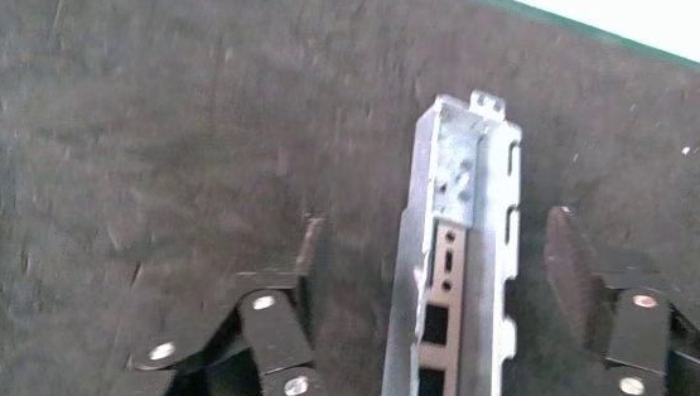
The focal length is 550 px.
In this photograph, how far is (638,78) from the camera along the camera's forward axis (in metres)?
0.259

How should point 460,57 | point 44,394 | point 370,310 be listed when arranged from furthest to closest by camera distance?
point 460,57 → point 370,310 → point 44,394

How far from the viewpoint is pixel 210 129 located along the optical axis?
17.4 centimetres

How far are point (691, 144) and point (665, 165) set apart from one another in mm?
27

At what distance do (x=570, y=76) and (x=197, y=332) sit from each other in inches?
8.08

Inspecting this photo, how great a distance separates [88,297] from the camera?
0.147m

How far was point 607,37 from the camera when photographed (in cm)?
26.1

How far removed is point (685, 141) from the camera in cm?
25.6

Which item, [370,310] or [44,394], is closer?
[44,394]

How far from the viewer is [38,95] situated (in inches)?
6.33

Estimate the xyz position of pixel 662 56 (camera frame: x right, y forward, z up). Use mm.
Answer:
(164, 273, 75)

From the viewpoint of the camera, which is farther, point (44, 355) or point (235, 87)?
point (235, 87)

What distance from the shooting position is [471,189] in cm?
18.8

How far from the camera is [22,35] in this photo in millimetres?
165

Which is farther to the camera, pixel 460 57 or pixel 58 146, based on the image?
pixel 460 57

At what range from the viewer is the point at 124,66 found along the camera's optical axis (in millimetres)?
172

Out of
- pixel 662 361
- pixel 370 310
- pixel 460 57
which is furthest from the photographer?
pixel 460 57

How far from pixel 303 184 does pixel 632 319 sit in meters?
0.110

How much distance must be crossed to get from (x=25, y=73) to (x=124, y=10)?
0.115ft

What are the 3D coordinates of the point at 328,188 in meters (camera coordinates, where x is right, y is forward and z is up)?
(-0.006, 0.182, 0.003)

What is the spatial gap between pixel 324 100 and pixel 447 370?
0.098 meters

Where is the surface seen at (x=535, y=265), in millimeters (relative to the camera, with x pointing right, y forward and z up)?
(70, 202, -26)
